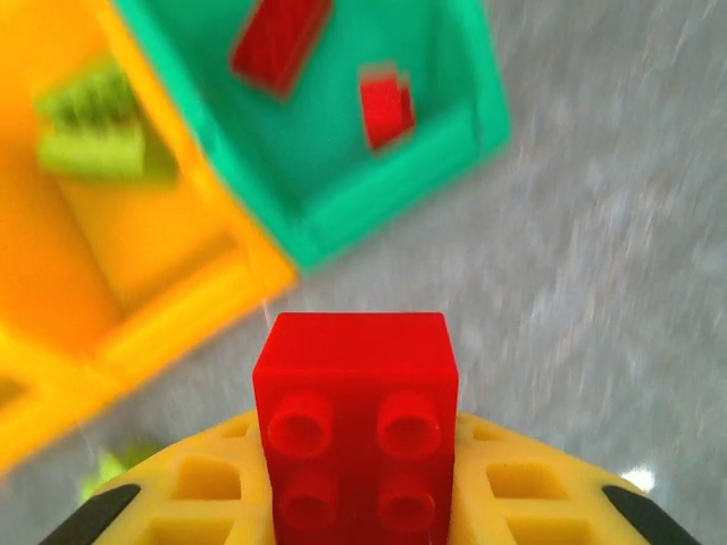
tool tip to the orange bin seen at (119, 277) along axis (centimeters) = 16.4
the orange bin seen at (119, 277) sideways correction (centimeters; positive means right) = -14.7
